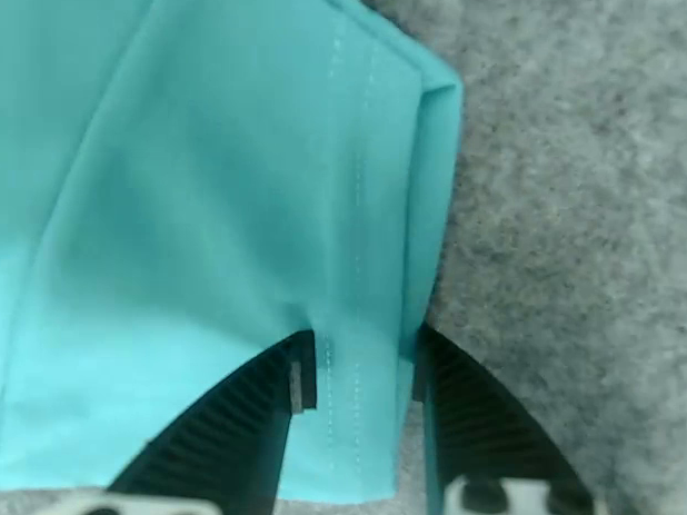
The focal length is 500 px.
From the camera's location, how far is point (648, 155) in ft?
0.364

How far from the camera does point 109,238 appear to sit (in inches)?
4.65

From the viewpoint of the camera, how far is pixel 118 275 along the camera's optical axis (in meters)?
0.120

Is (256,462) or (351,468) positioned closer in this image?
(256,462)

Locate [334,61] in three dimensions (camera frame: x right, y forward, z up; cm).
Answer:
(-0.2, 10.4, 4.0)

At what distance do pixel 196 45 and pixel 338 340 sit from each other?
7.3cm

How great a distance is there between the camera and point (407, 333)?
0.122m

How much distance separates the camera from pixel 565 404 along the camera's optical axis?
13.5 cm

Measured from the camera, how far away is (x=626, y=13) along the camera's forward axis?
100 millimetres

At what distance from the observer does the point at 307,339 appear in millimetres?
121

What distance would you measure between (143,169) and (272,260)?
0.117 feet

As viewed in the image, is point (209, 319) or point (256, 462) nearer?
point (256, 462)

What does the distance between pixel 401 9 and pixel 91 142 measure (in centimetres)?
7.3

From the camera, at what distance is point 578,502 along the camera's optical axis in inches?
2.93

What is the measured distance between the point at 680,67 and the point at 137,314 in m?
0.132

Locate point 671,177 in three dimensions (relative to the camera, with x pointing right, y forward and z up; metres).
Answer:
(0.074, 0.113, 0.018)

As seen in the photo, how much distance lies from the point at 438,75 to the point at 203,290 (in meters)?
0.072

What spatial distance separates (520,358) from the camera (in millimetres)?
131

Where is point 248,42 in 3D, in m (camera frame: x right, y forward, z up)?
(-0.020, 0.104, 0.044)

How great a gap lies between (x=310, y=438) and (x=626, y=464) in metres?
0.090

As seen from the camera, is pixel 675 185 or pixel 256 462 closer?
pixel 256 462
